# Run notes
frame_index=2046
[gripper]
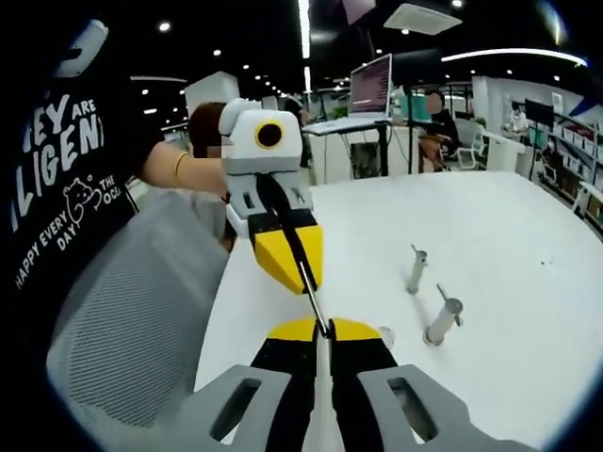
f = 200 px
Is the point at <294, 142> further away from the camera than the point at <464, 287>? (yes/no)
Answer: No.
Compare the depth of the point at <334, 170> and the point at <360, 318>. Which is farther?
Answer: The point at <334, 170>.
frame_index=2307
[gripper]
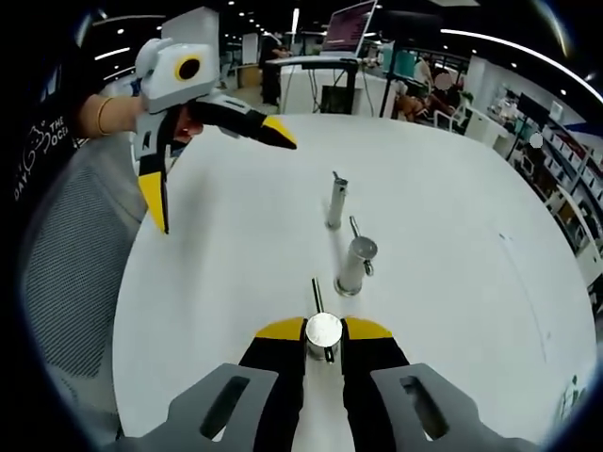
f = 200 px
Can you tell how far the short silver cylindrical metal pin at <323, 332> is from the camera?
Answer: 9.6 centimetres.
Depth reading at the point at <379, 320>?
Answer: 16.2 centimetres.
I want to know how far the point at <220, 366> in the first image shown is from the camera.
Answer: 17.2 centimetres.
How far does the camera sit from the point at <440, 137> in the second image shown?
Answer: 50.8 centimetres.
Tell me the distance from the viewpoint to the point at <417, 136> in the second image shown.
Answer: 46.8 centimetres.
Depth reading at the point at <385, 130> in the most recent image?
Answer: 45.7 centimetres.
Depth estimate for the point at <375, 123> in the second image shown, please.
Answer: 48.3 centimetres.
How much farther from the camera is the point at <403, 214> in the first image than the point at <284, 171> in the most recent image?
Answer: 9.5 centimetres.
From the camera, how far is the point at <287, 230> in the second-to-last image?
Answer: 15.3 centimetres.
